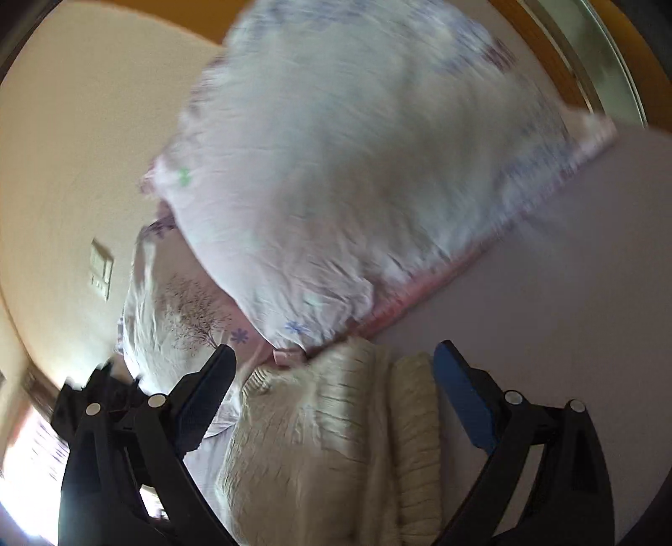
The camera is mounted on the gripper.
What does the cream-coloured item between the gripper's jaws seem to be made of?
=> Knitted yarn or fabric
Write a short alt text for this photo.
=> A robot gripper reaches toward a cream knitted item on a bed, with patterned pillows behind it.
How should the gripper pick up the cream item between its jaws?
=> Gently pinch a fold and lift slowly
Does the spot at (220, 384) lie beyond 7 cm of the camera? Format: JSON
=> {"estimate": true}
